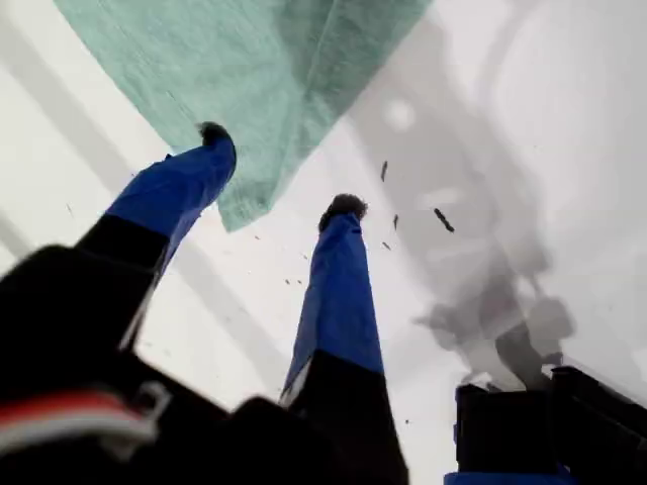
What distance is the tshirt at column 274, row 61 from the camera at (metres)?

0.239 m

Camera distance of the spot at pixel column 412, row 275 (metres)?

0.284 m

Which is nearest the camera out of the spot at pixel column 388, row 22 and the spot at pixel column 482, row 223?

the spot at pixel column 388, row 22

